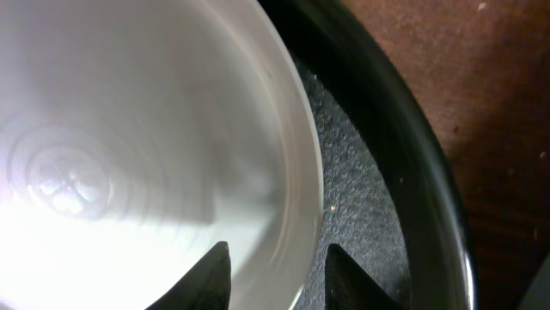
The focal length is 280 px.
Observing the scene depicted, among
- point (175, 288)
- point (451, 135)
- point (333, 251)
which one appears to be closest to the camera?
point (175, 288)

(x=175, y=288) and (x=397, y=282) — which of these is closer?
(x=175, y=288)

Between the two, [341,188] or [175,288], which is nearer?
[175,288]

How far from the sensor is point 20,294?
123mm

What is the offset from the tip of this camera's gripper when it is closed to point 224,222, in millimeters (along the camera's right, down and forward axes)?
(-19, -7, 19)

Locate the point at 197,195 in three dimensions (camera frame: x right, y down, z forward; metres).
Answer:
(-0.030, 0.016, 0.111)

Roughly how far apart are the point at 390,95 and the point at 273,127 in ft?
0.134

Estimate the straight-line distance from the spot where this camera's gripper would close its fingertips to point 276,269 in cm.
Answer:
2.4

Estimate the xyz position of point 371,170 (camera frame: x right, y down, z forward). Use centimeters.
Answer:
(3.9, 0.6, 10.8)

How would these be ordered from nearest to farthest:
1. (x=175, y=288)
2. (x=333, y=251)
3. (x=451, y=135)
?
(x=175, y=288) < (x=333, y=251) < (x=451, y=135)

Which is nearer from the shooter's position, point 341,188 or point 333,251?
point 333,251

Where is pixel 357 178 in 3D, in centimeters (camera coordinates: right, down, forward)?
(3.4, 1.0, 11.0)

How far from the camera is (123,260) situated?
11.9 centimetres

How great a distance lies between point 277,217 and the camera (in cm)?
11.2

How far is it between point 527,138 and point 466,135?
24 mm

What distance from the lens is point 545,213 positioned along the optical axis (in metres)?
0.114

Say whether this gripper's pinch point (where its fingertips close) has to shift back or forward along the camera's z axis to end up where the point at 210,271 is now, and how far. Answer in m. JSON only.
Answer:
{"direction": "back", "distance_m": 0.024}

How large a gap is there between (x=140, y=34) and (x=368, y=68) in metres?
0.077

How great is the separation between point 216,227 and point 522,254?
13.0cm

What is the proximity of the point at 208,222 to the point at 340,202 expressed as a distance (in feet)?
0.178

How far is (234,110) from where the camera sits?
4.04 inches

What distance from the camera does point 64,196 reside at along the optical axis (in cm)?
11.2

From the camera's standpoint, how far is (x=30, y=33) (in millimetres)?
96

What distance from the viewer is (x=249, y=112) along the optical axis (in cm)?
10.3

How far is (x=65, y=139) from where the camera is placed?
0.106 meters

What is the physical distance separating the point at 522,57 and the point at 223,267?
0.130 metres

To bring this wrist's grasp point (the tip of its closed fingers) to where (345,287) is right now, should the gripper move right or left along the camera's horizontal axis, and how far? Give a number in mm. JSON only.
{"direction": "right", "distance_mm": 18}
